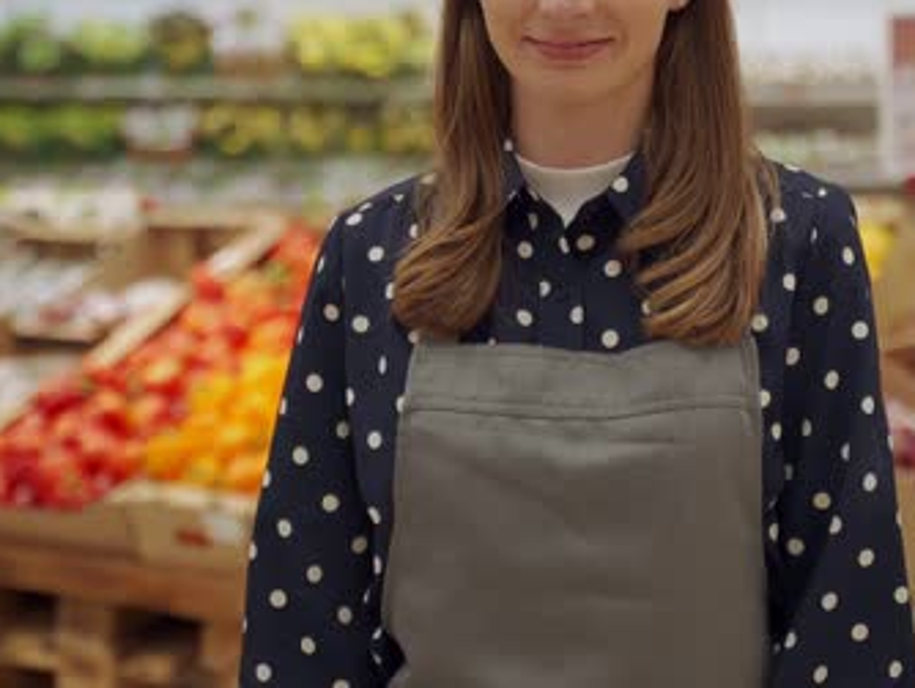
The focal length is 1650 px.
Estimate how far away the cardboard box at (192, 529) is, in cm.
333.0
